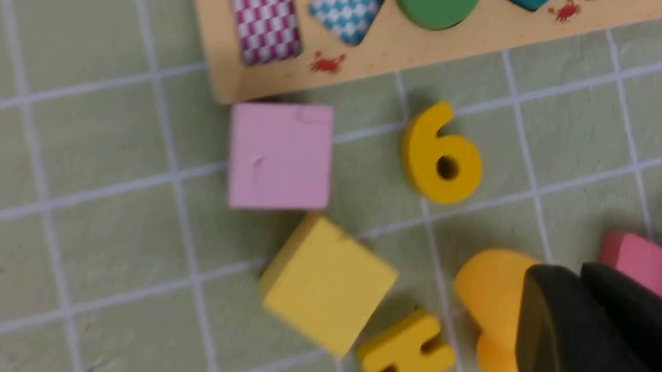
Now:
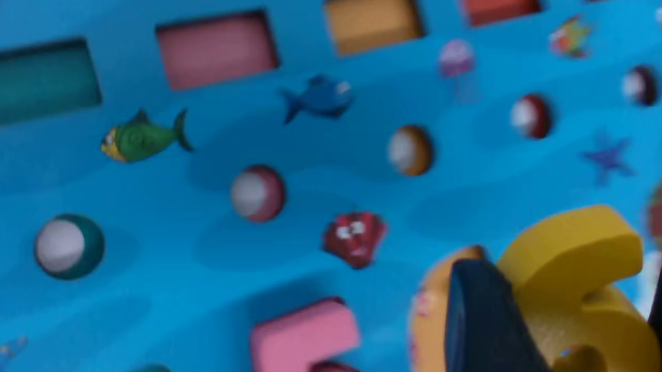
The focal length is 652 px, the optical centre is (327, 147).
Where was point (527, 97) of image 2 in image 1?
out of view
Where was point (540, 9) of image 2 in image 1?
out of view
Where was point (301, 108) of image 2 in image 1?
out of view
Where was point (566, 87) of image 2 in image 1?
out of view
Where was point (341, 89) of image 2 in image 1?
out of view
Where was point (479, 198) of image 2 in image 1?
out of view
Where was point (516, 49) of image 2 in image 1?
out of view
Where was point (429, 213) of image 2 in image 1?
out of view
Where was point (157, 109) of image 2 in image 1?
out of view
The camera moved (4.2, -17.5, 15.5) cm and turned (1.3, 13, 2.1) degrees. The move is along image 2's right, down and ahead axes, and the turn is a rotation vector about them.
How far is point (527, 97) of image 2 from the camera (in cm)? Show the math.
In image 1: out of view, so can't triangulate
Depth: about 17.0 cm
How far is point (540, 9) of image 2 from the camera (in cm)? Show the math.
In image 1: out of view, so can't triangulate
Depth: about 17.5 cm
